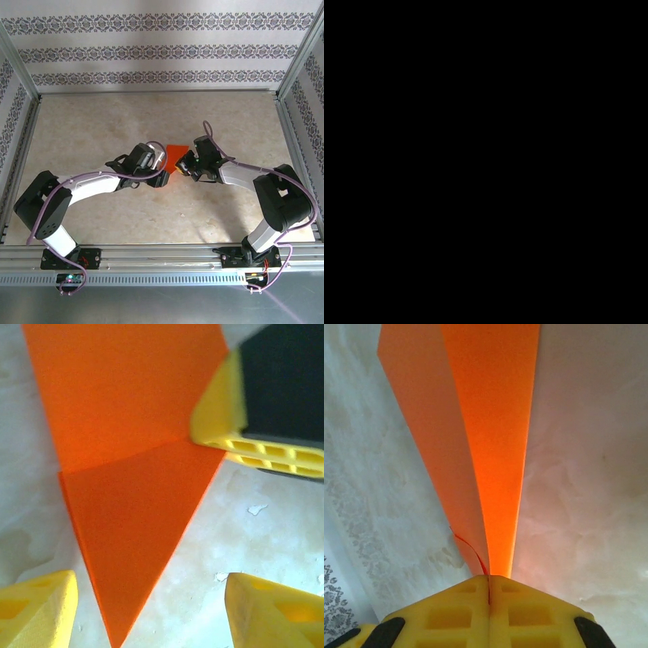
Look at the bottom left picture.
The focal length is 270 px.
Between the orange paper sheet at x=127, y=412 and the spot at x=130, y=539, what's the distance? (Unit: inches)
2.6 inches
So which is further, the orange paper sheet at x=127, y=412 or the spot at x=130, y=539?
The orange paper sheet at x=127, y=412
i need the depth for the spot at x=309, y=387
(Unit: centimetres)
8.4 centimetres
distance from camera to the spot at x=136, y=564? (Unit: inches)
4.4 inches
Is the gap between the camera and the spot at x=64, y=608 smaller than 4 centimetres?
No
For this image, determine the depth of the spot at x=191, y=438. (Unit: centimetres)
13.2 centimetres
